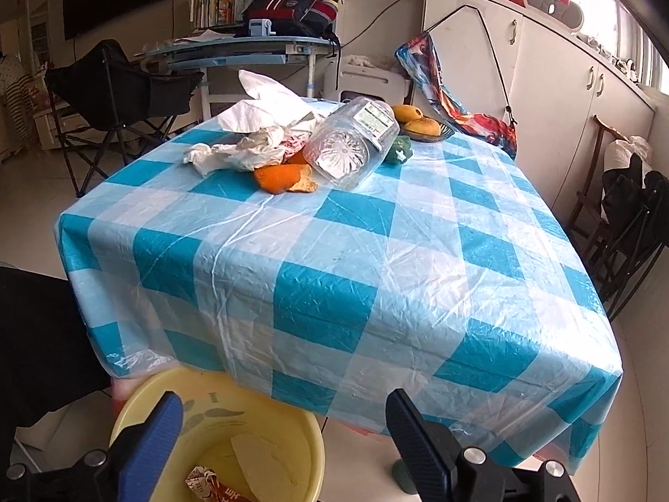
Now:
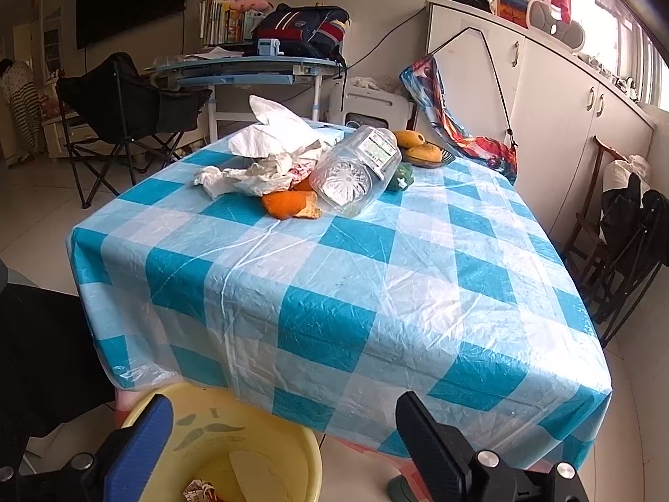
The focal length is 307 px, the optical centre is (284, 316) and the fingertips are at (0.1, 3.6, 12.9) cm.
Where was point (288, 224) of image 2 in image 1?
[281, 198]
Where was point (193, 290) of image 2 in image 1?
[183, 270]
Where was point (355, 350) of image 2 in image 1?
[356, 328]
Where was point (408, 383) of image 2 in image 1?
[413, 364]
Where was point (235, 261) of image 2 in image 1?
[226, 238]
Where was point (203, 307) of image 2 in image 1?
[194, 288]
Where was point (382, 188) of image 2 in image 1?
[380, 161]
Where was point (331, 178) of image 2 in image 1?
[326, 150]
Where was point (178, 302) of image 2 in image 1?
[168, 284]
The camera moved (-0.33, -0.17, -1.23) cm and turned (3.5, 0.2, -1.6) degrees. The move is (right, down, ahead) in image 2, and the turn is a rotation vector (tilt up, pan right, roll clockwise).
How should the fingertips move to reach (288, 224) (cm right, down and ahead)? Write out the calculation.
Same point in image 1: (281, 198)
Lens distortion: small
Without the rotation = (281, 198) rotated by (-3.5, -0.2, 1.6) degrees = (283, 219)
Parallax in x = 283 - 288 = -5 px, too small to triangulate
Estimated depth ≈ 24.3 cm
Right of the camera ≈ 0.3 cm
Down from the camera ≈ -7.5 cm
Offset = (right, down, depth) - fingertips = (0.3, -7.5, 24.3) - (0.1, 3.6, 12.9) = (0.2, -11.1, 11.4) cm
If I closed now, would that point be between the fingertips? no
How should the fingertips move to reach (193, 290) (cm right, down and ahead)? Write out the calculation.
Same point in image 1: (183, 270)
Lens distortion: small
Without the rotation = (183, 270) rotated by (-3.5, -0.2, 1.6) degrees = (184, 286)
Parallax in x = 184 - 193 = -9 px, too small to triangulate
Estimated depth ≈ 20.2 cm
Right of the camera ≈ -6.2 cm
Down from the camera ≈ -1.8 cm
Offset = (right, down, depth) - fingertips = (-6.2, -1.8, 20.2) - (0.1, 3.6, 12.9) = (-6.3, -5.4, 7.3) cm
If I closed now, would that point be between the fingertips? no
